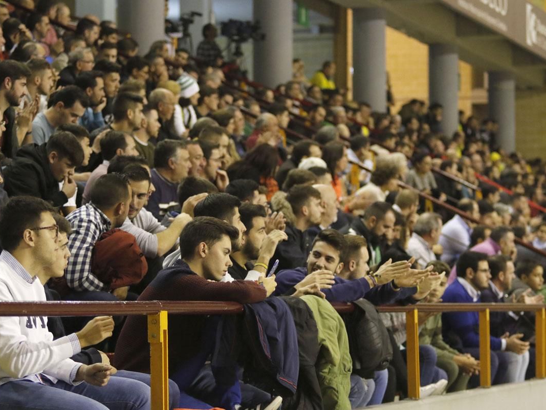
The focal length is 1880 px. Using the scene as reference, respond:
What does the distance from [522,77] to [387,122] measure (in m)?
14.4

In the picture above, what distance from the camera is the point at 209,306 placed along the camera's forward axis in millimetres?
7357

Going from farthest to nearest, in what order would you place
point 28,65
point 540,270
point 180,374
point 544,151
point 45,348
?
point 544,151, point 540,270, point 28,65, point 180,374, point 45,348

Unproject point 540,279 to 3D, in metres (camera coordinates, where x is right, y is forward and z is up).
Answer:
(2.31, 16.25, -0.64)

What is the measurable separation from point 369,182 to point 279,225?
8143 mm

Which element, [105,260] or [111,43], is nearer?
[105,260]

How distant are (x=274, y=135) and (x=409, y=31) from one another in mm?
18520

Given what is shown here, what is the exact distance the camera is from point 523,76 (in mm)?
42765

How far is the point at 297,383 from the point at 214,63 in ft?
63.2

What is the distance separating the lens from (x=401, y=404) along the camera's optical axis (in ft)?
34.1

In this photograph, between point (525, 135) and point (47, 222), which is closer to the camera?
point (47, 222)

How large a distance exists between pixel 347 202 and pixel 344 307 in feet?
24.0

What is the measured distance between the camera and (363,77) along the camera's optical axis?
31871mm

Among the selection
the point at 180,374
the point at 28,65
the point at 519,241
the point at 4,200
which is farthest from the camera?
the point at 519,241

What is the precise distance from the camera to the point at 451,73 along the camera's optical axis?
3679cm

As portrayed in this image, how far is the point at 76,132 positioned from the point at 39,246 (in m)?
4.32

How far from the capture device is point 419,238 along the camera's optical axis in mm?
15337

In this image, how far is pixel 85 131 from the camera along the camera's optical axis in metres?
11.2

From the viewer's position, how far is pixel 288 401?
812 cm

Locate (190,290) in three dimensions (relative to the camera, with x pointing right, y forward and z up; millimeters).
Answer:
(-332, 7577, -344)

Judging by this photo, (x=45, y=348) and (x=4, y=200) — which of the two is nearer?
(x=45, y=348)

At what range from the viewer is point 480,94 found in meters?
49.0

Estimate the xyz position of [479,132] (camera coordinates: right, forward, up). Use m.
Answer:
(4.21, 38.36, 1.47)
